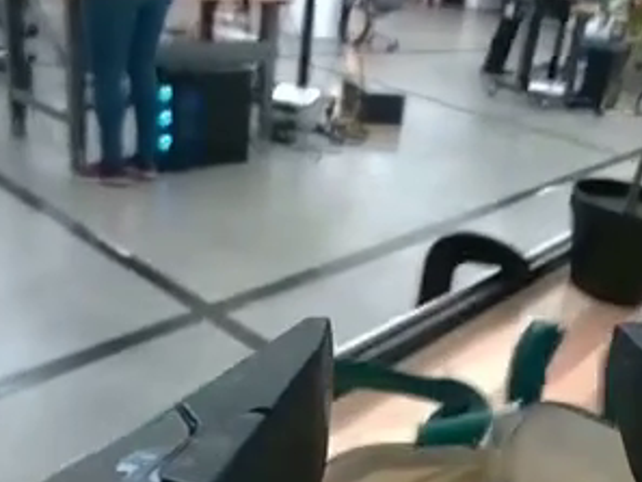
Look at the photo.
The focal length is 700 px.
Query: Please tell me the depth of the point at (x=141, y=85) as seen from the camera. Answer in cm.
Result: I'd estimate 330.3 centimetres.
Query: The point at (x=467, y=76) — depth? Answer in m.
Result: Close to 6.204 metres.
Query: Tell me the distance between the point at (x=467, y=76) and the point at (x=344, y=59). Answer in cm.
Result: Somewhere around 131.7 centimetres.
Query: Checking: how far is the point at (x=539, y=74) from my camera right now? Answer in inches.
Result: It's 232.8 inches away.
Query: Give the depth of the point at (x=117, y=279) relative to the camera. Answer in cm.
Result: I'd estimate 256.6 centimetres.
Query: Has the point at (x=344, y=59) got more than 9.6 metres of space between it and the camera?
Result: no
